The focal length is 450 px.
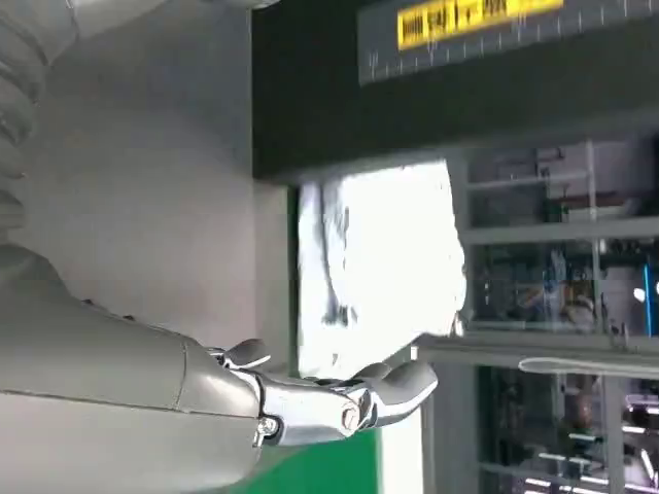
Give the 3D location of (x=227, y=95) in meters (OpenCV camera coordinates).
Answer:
(-0.071, -0.105, 0.306)

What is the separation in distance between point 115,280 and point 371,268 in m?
0.237

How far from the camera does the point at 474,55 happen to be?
245 mm

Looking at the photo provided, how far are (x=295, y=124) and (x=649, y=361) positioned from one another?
2.045 meters

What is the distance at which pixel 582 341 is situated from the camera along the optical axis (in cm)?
198.8

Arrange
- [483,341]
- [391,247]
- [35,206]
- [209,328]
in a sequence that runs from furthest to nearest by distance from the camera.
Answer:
[483,341] > [391,247] > [209,328] > [35,206]

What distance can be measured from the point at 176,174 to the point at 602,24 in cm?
23.7

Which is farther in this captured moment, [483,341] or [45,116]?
[483,341]

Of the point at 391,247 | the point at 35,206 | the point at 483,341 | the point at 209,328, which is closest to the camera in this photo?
the point at 35,206

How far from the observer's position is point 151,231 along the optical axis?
0.246 meters

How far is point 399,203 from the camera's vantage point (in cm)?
44.3

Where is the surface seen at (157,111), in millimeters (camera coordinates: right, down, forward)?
(-100, -78, 254)

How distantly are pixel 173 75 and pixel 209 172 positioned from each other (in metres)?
0.061

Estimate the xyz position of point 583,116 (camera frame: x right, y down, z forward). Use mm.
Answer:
(123, -63, 218)

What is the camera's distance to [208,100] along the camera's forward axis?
29.0 centimetres

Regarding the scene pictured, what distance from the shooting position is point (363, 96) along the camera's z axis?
27.8 centimetres

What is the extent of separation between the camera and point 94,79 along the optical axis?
22.2 cm

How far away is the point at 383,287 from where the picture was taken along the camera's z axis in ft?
1.393

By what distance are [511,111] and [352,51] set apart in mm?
108

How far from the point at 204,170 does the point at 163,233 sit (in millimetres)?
54

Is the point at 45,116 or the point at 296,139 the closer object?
the point at 45,116

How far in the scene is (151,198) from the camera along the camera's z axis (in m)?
0.248

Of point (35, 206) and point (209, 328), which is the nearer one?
point (35, 206)
